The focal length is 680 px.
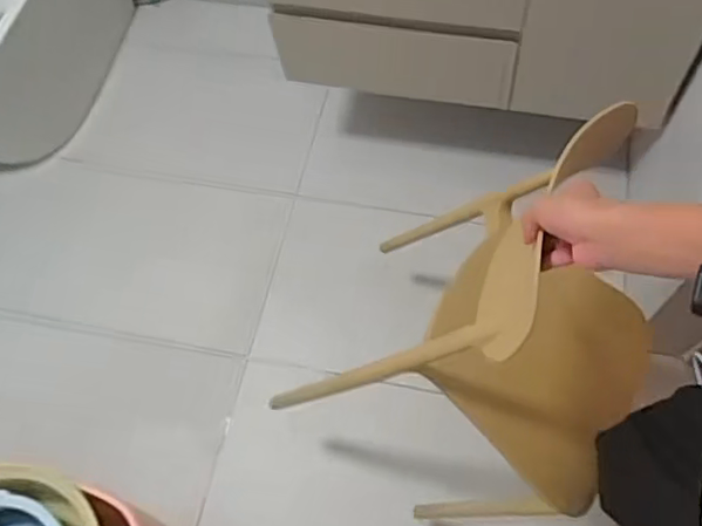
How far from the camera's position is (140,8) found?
74.86 inches

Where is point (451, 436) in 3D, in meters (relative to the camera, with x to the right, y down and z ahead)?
(0.199, 0.328, 1.375)

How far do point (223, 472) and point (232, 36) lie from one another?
3.599 feet

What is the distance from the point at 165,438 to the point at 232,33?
102.9cm

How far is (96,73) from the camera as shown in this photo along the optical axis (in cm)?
171.9

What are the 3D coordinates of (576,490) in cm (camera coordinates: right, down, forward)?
(29.8, 29.2, 92.8)

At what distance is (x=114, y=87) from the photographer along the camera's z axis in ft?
5.820

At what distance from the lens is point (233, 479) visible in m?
1.380

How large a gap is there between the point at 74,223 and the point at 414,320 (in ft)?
2.888

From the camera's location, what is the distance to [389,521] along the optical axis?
4.438 ft

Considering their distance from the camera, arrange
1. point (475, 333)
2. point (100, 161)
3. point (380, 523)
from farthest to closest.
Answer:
point (100, 161) → point (380, 523) → point (475, 333)

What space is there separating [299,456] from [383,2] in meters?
0.869

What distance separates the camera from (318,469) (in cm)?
138.7

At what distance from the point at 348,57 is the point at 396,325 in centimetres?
57.9

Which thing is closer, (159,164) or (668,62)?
(668,62)

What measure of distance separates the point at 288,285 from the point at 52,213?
25.34 inches

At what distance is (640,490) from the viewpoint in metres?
0.659

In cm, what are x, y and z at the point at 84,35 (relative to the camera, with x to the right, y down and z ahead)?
(-64.7, -56.1, 165.0)

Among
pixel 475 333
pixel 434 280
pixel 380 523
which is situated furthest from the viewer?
pixel 434 280

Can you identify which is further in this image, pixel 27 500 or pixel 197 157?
pixel 197 157

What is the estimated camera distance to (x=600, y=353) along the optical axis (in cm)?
106.7

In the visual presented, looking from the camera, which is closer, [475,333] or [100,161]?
[475,333]

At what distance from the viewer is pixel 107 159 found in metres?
1.700
